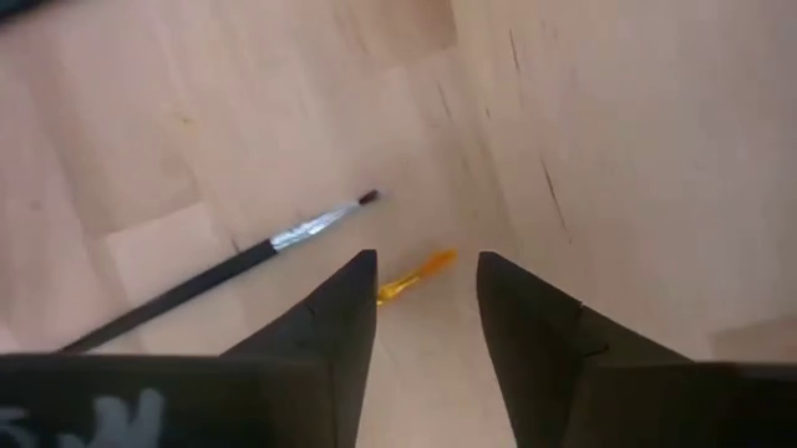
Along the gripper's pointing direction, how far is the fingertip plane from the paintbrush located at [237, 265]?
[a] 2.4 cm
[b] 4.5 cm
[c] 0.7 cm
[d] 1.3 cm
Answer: a
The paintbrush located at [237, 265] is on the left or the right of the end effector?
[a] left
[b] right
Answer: a
